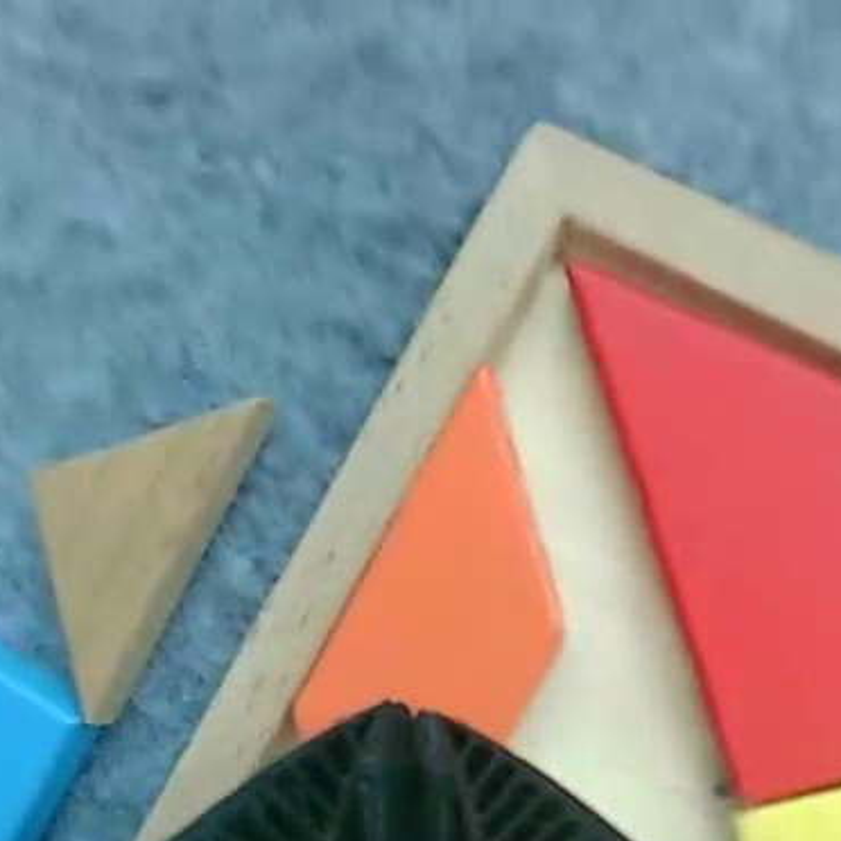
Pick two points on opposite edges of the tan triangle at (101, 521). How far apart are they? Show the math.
Actual size ≈ 2.3 cm
Opposite edges: (33, 486), (192, 568)
Size in the image = √((192 - 33)² + (568 - 486)²) = 179 px
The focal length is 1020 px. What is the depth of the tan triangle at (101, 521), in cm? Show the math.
Depth = focal length · actual size / size in the image = 1020 · 2.3 / 179 = 13.1 cm
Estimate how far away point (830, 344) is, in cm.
11.6
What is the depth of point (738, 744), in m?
0.114
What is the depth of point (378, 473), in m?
0.124
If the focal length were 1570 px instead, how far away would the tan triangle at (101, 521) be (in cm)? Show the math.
Depth = focal length · actual size / size in the image = 1570 · 2.3 / 179 = 20.2 cm
